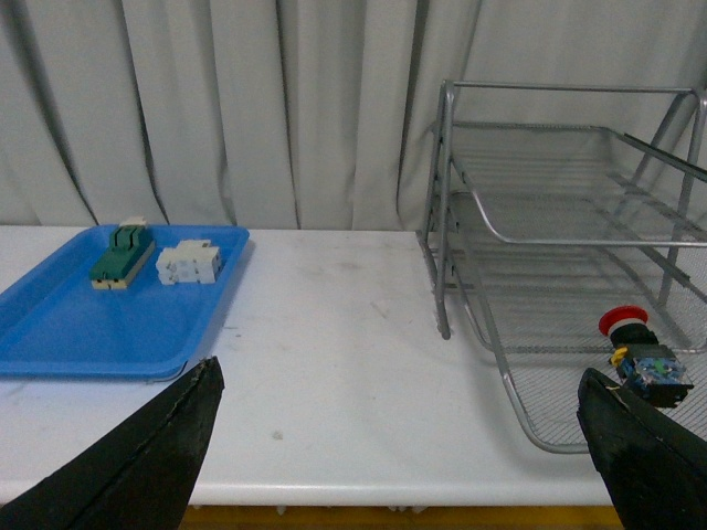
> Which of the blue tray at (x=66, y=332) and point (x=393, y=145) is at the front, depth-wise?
blue tray at (x=66, y=332)
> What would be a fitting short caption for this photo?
Tray and wire rack holding electrical parts
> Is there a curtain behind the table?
Yes, a pale curtain hangs behind the table.
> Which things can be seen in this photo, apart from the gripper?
A tray with two small blocks, a two-tier wire rack, a push-button part, a white table and a curtain.
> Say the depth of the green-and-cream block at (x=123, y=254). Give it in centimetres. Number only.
60.7
